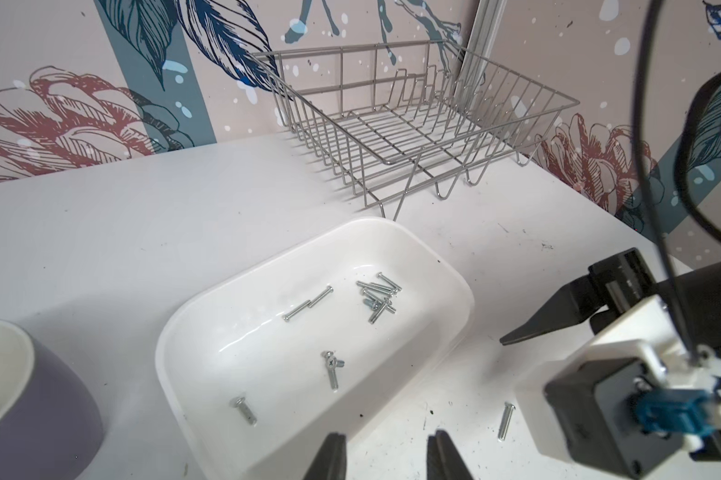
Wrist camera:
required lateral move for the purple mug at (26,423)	left
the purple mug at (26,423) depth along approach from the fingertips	1.9 inches
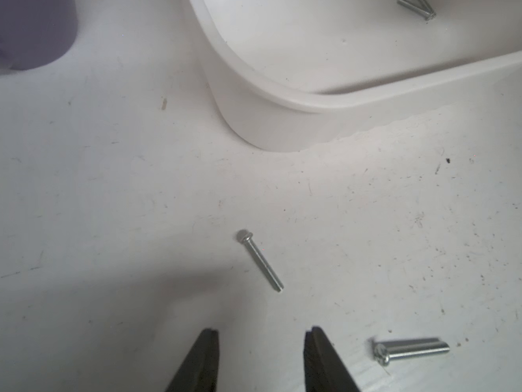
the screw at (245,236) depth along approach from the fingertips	2.3 inches
